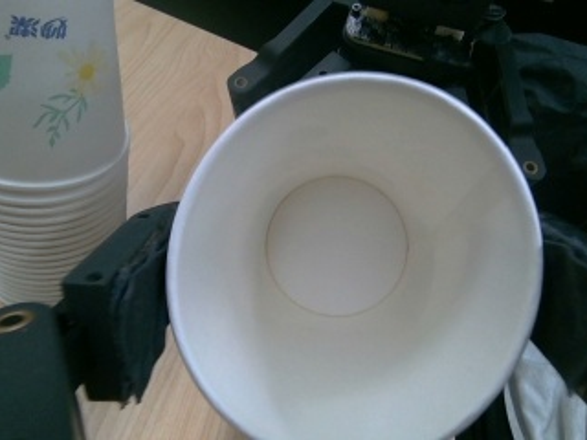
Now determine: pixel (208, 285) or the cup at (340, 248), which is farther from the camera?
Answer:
The cup at (340, 248)
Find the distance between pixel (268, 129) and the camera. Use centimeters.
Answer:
Approximately 8.3 cm
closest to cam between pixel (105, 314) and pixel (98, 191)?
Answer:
Pixel (105, 314)
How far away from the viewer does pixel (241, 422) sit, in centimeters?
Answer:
Approximately 7.4 cm
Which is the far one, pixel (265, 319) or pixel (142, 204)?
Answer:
Pixel (142, 204)
